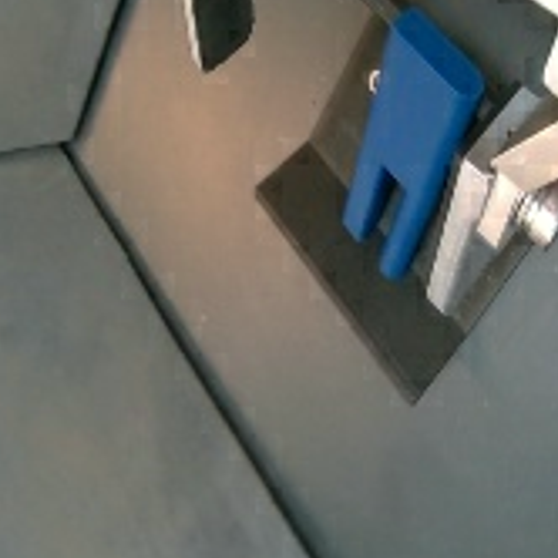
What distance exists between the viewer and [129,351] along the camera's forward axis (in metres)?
0.376

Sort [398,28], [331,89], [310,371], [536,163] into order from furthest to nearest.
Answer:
[310,371]
[331,89]
[398,28]
[536,163]

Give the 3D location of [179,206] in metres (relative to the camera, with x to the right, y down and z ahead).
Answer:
(-0.070, -0.039, 0.372)

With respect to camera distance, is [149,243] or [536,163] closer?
[536,163]

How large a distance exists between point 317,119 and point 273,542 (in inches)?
7.79

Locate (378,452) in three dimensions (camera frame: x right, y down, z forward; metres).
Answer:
(0.058, 0.075, 0.306)

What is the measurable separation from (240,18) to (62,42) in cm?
27.9

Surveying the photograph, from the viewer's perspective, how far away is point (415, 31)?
0.194 meters

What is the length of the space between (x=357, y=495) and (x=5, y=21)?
346 mm

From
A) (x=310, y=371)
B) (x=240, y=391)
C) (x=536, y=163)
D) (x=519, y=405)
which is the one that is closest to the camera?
(x=536, y=163)

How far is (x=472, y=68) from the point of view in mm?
189

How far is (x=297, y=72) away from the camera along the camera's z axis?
0.308 metres

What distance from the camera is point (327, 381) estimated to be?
320mm

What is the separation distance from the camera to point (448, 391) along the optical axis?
0.915 feet

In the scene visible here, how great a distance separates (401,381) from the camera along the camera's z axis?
254mm

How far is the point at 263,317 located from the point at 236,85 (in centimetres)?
11.3

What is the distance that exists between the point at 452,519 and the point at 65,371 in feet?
0.863

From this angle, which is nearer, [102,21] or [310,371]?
[310,371]

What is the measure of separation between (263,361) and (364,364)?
7.2 centimetres

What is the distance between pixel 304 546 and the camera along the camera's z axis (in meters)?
0.338

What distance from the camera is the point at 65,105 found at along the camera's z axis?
1.335 ft

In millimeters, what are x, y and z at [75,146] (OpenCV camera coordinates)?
(-165, -82, 430)

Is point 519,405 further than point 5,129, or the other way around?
point 5,129
